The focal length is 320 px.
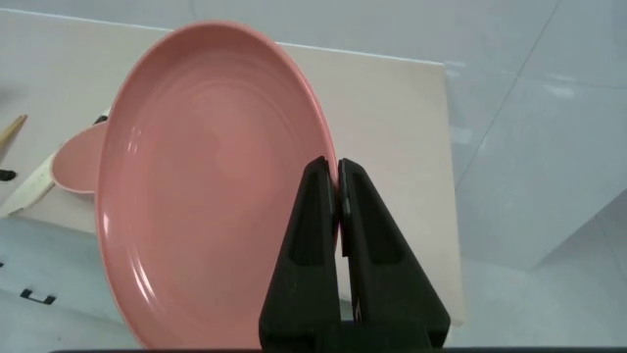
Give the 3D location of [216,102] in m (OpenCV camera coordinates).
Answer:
(-0.048, -0.040, 0.167)

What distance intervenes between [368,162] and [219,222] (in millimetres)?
380

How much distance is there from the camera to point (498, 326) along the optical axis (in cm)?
108.2

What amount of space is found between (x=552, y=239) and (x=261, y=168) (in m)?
1.332

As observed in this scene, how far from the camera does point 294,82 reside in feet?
0.442

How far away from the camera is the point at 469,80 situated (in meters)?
0.771

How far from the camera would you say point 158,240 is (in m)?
0.185

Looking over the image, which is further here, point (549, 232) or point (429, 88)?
point (549, 232)

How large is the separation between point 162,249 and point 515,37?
0.801 m

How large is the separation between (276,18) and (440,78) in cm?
41.9

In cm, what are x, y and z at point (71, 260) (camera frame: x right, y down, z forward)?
(-47.1, 16.4, 63.0)

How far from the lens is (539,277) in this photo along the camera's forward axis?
1159mm

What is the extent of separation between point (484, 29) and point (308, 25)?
0.398m

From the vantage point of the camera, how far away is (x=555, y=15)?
621mm

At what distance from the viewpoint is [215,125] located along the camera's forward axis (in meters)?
0.169

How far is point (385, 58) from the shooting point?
0.736 metres

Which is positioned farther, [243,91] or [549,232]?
[549,232]

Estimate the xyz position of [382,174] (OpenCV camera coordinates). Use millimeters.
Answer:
(118, -6, 502)

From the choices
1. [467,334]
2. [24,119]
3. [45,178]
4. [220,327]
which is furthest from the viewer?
[467,334]

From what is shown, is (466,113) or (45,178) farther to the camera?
(466,113)

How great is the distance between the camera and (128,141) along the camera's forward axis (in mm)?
189

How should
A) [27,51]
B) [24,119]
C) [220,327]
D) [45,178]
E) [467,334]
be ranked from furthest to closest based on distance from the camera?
[467,334], [27,51], [24,119], [45,178], [220,327]

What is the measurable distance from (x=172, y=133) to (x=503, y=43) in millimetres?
765
